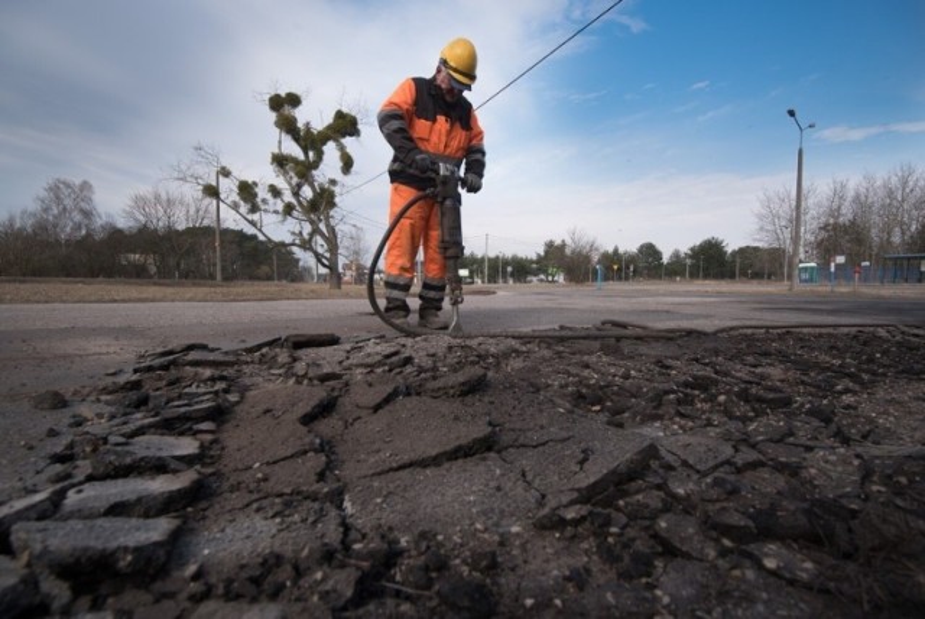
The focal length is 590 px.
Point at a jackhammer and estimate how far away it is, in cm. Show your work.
Location: (445, 243)
Endpoints: (412, 334), (451, 165)
Size in pixels = √((451 - 412)² + (334 - 165)²) = 173 px
Real size ≈ 99.0 cm
Depth = focal length · real size / size in pixels = 590 · 99.0 / 173 = 337.6 cm
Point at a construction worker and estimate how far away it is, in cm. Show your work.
Location: (411, 171)
Endpoints: (405, 324), (451, 41)
Size in pixels = √((451 - 405)² + (324 - 41)²) = 287 px
Real size ≈ 168.6 cm
Depth = focal length · real size / size in pixels = 590 · 168.6 / 287 = 346.6 cm
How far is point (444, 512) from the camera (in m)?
1.50
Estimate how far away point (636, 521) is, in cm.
148.1
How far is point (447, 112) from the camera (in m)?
3.53
